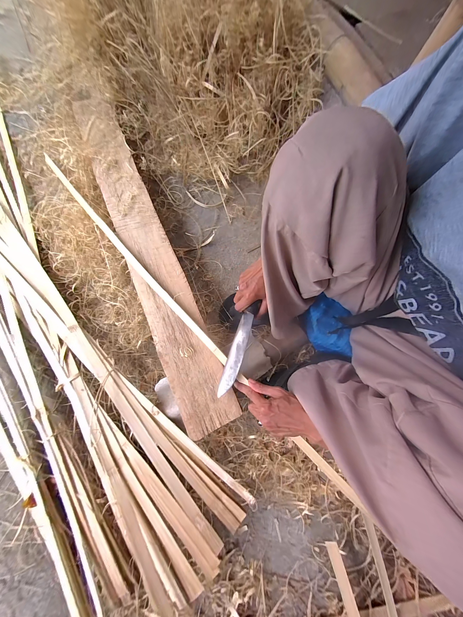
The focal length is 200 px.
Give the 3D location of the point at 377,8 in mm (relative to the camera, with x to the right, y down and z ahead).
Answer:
(449, -922, 625)

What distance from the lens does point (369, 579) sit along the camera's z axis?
47.1cm

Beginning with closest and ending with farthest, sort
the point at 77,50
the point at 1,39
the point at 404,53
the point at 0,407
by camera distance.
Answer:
the point at 0,407 → the point at 404,53 → the point at 77,50 → the point at 1,39

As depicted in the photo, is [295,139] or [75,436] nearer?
[295,139]

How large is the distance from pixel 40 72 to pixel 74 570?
1578 mm

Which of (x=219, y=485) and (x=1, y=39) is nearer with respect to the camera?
(x=219, y=485)

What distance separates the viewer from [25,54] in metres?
0.854

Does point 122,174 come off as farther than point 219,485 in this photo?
Yes

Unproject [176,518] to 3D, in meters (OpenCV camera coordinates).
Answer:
(-0.118, 0.446, 0.431)

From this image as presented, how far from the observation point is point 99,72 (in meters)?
0.629

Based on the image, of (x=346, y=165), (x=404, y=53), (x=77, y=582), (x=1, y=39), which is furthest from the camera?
(x=1, y=39)

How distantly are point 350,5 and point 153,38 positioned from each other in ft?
2.023

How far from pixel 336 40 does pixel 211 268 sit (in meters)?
0.738

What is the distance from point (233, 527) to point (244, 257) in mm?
663

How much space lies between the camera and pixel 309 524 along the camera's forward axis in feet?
1.642

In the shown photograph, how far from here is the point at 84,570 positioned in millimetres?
455

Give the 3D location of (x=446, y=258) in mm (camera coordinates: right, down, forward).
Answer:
(213, -49, 201)

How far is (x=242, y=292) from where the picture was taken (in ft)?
1.446

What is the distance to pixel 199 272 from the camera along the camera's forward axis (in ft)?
2.088

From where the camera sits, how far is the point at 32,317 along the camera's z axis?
54.4cm

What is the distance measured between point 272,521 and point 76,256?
880 millimetres

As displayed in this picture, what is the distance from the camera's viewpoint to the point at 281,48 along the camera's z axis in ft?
1.996

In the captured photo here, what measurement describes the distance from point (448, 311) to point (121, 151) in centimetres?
84.7
